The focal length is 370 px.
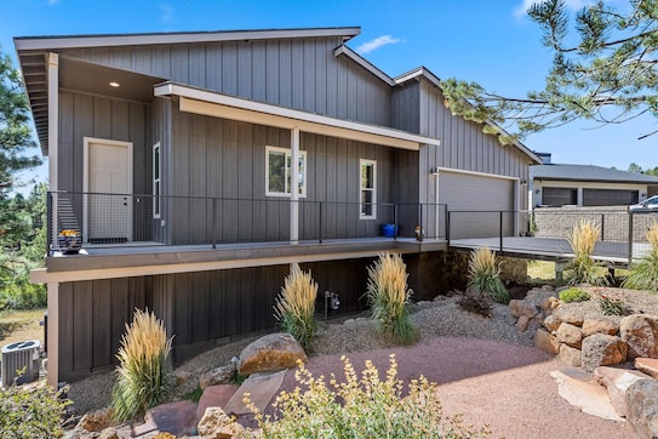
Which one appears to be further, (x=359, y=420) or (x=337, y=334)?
(x=337, y=334)

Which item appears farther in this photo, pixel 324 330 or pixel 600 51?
pixel 324 330

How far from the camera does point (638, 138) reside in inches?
142

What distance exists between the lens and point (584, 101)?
3527 mm

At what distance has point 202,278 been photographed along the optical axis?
309 inches

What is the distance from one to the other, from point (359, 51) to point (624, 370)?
9.80 metres

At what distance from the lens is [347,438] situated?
199 cm

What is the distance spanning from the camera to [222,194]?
8200 millimetres

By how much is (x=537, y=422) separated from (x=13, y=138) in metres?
13.4

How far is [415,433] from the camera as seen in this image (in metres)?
2.04

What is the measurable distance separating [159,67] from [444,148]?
8198mm

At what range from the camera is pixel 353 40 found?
10829 mm

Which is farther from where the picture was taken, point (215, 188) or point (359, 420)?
point (215, 188)

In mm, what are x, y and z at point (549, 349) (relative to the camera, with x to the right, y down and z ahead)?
(3589, 2131, 6101)

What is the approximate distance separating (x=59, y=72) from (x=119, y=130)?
1645 millimetres

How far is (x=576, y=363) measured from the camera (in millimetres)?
5601

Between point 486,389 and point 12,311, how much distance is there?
21.8 meters

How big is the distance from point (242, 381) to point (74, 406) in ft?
10.7

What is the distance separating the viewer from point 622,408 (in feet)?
13.4

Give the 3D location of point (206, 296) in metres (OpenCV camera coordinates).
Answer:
(-2.71, 1.70, 7.89)

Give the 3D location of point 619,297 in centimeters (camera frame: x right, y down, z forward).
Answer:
(489, 132, 638)

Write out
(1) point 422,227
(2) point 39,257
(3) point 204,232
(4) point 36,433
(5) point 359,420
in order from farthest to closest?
(2) point 39,257 > (1) point 422,227 > (3) point 204,232 > (4) point 36,433 > (5) point 359,420

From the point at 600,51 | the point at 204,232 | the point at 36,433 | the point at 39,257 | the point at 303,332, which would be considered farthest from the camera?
the point at 39,257
